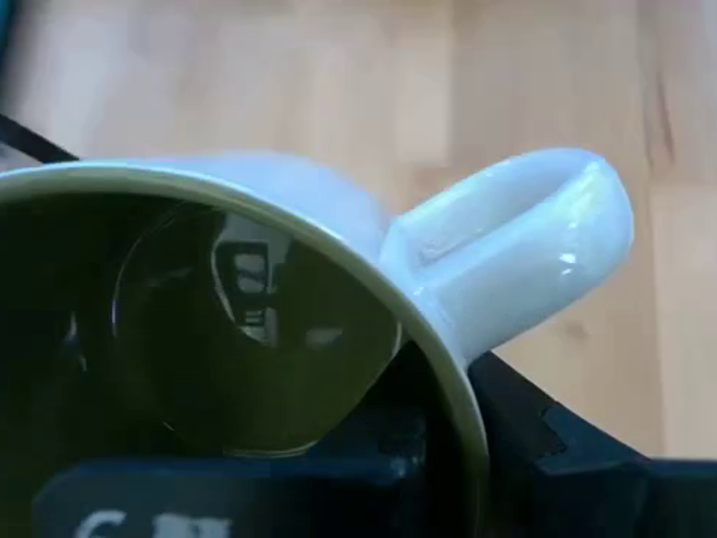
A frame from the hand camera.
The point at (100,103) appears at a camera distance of 42 cm.
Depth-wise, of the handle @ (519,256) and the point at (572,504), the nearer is the point at (572,504).
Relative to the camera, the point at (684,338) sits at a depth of 29 cm.
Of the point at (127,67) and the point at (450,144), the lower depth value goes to the point at (450,144).
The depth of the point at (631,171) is 32 cm.
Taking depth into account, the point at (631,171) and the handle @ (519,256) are 28 cm apart.
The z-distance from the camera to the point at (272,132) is 38 cm.
